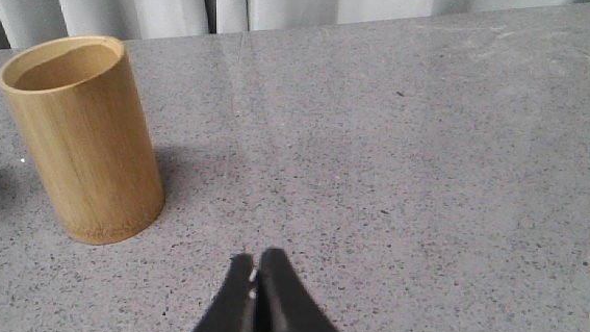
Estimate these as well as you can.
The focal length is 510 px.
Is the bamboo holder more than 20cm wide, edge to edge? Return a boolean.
False
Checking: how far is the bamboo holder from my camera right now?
30.1cm
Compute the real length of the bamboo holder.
14.9cm
